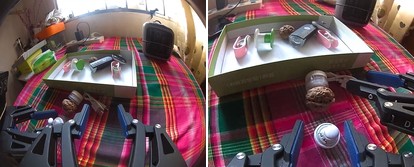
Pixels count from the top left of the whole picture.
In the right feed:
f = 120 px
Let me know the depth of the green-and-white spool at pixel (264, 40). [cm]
I'd estimate 18.4 centimetres.

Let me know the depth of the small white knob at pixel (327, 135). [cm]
I'd estimate 10.9 centimetres.

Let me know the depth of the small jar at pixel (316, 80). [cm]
I'd estimate 14.0 centimetres.

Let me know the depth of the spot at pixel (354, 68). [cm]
I'd estimate 20.0 centimetres.

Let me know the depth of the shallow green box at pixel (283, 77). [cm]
I'd estimate 15.2 centimetres.

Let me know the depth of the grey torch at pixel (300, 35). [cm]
I'd estimate 20.0 centimetres.

